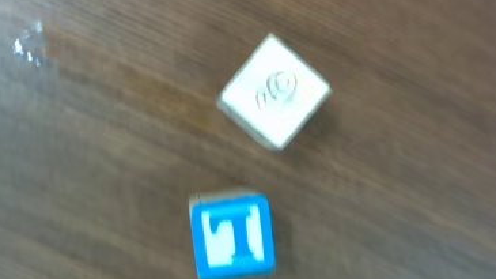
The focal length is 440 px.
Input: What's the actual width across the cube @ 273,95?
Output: 1.2 inches
